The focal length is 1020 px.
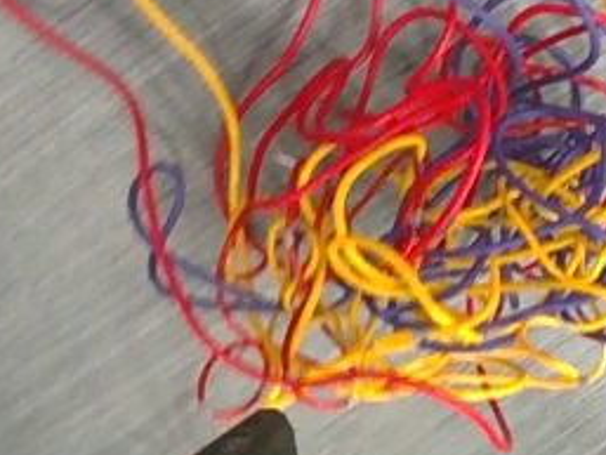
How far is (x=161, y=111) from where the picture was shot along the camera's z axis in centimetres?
22.3

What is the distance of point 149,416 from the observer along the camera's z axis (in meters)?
0.26

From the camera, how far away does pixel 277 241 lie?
0.23 metres

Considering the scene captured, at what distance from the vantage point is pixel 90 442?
25.7 cm

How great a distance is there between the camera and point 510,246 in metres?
0.21

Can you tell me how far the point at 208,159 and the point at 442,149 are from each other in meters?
0.05

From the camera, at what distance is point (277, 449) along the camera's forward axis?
0.437 ft

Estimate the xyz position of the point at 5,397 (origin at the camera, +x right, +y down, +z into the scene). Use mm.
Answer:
(-67, 40, 247)

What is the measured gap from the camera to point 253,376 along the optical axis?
25.6 cm

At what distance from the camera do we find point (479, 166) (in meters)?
0.20

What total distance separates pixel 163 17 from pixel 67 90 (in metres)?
0.03

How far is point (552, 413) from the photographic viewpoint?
0.28m

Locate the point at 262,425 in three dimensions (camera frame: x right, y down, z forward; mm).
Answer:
(-5, 26, 136)

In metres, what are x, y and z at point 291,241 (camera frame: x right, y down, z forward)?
(-0.002, 0.003, 0.229)
